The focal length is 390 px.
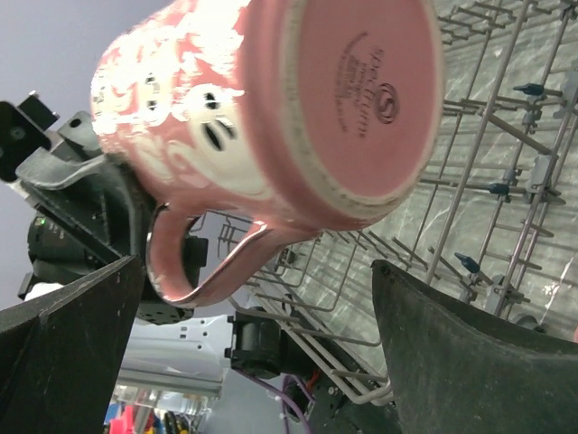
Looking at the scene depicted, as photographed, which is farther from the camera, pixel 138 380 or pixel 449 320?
pixel 138 380

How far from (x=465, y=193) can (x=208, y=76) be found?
1.449ft

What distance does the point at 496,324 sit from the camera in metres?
0.086

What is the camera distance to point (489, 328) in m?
0.082

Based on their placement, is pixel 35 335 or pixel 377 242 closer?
pixel 35 335

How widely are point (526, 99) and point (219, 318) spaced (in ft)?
1.511

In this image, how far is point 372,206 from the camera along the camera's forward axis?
113 mm

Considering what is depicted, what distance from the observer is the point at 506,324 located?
0.087 meters

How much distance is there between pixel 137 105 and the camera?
12.9cm

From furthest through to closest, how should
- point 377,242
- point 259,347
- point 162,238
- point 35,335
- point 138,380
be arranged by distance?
point 138,380, point 377,242, point 259,347, point 162,238, point 35,335

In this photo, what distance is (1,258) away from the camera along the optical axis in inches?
26.53

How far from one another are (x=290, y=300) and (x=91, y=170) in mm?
495

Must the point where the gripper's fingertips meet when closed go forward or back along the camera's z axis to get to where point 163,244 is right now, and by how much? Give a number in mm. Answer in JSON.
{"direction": "forward", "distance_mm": 21}

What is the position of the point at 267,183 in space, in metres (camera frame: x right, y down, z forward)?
(-0.005, -0.008, 0.099)

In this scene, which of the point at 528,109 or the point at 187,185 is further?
the point at 528,109

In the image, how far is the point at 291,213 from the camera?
106mm

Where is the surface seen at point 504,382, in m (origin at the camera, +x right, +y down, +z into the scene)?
(0.035, 0.027, 0.065)

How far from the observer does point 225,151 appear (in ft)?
0.333

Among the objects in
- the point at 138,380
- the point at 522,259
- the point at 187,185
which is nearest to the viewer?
the point at 187,185

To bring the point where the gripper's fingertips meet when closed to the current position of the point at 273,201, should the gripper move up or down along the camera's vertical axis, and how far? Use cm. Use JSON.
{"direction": "up", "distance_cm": 2.2}

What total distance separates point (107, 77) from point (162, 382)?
2.621ft

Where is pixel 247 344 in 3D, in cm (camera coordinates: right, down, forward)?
(-5.6, 17.2, 52.7)

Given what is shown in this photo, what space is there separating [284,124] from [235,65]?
17 mm

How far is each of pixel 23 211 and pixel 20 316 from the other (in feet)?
2.352

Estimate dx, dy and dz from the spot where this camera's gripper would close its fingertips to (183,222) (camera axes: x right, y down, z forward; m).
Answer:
(-0.033, -0.015, 0.021)

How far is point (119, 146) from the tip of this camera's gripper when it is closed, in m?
0.071

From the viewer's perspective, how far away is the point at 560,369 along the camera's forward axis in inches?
2.08
